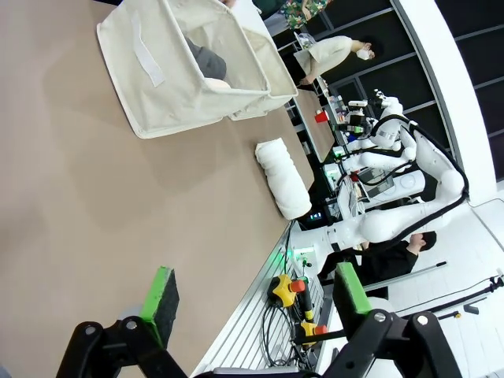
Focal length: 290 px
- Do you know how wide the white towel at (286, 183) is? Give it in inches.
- 3.1 in or so.
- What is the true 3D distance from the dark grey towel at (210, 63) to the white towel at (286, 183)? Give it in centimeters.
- It comes to 34.4 cm.
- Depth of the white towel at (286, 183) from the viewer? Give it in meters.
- That's 0.712 m.
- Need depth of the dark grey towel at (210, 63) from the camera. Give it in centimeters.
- The camera is 51.7 cm from the dark grey towel at (210, 63).
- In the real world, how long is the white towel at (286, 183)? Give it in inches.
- around 8.1 in
